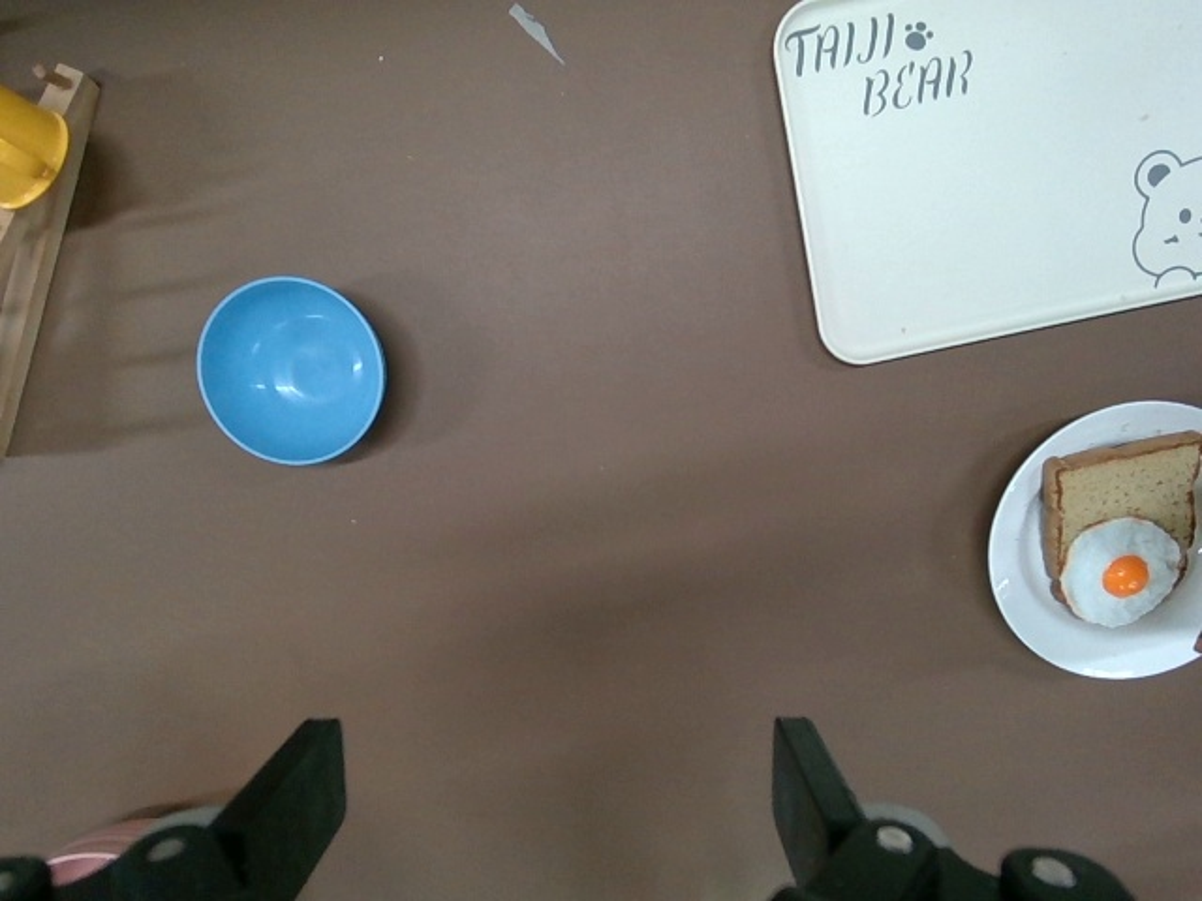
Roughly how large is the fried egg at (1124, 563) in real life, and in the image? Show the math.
True size ≈ 8.8 cm
Edge pixels: (1075, 613), (1159, 529)
Apparent size = √((1159 - 1075)² + (613 - 529)²) = 119 px
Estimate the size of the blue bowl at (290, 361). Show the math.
True size ≈ 13.6 cm
Edge pixels: (291, 276), (291, 464)
Apparent size = 464 - 276 = 188 px
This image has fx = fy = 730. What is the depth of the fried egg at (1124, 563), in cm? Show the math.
Distance = focal length · true size / apparent size = 730 · 8.8 / 119 = 54.0 cm
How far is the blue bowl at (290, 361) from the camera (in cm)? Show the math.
Distance = focal length · true size / apparent size = 730 · 13.6 / 188 = 52.8 cm
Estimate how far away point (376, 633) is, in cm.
60.4
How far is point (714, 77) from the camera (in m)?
0.530
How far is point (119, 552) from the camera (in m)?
0.595
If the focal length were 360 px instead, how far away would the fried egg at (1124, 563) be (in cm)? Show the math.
Distance = focal length · true size / apparent size = 360 · 8.8 / 119 = 26.6 cm
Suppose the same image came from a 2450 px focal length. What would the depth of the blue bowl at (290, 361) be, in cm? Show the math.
Distance = focal length · true size / apparent size = 2450 · 13.6 / 188 = 177.2 cm
